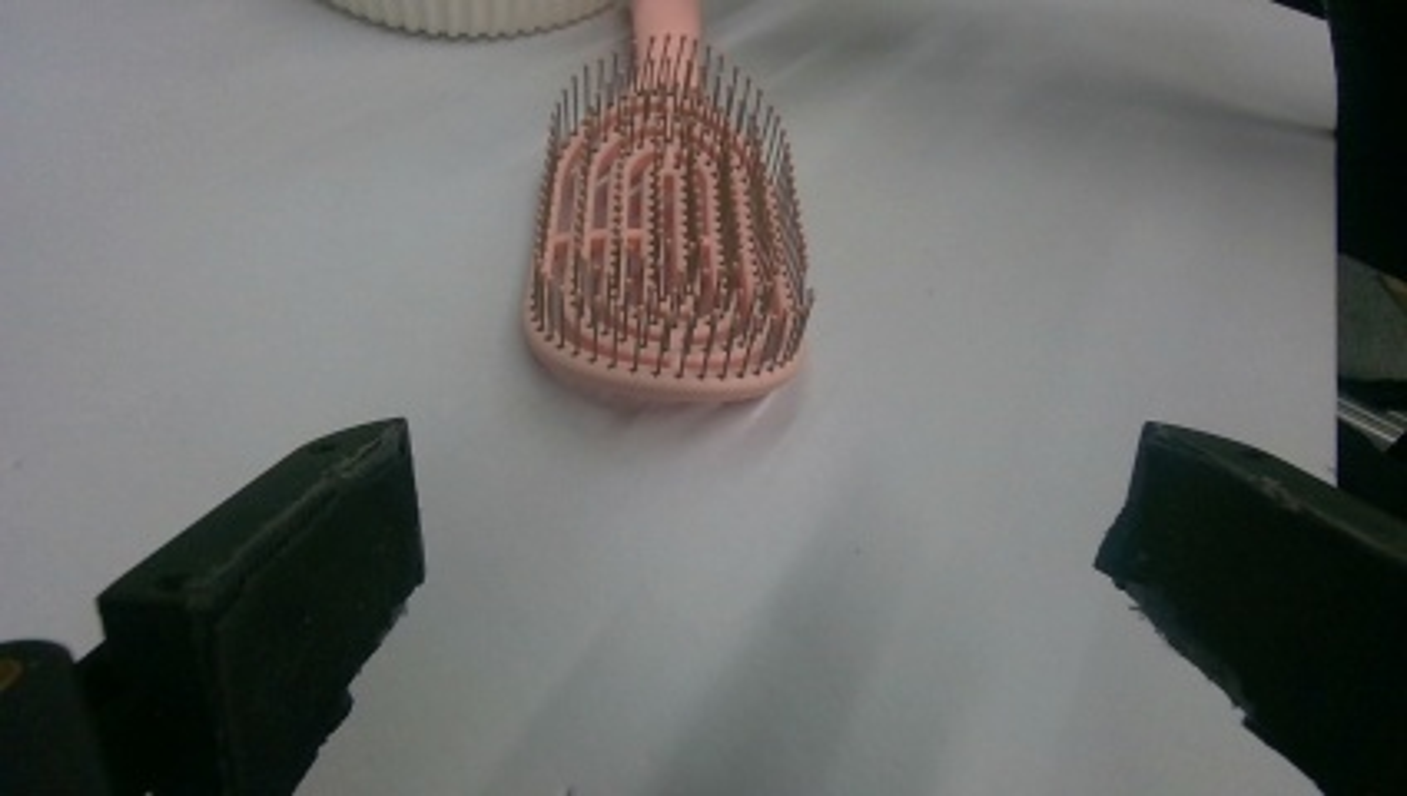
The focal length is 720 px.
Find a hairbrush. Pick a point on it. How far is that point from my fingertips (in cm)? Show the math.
Where the fingertips would meet: pixel (769, 439), depth ≈ 11.2 cm
Hairbrush: pixel (671, 233), depth ≈ 19.8 cm
Ahead = object depth − fingertip depth = 19.8 − 11.2 = 8.6 cm
Right of the fingertips ≈ -1.8 cm
Down from the fingertips ≈ -5.1 cm
Distance = √(ahead² + right² + down²) = √(8.6² + (-1.8)² + (-5.1)²) = 10.2 cm
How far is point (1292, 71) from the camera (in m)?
0.377
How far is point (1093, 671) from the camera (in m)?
0.150
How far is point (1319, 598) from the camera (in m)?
0.065
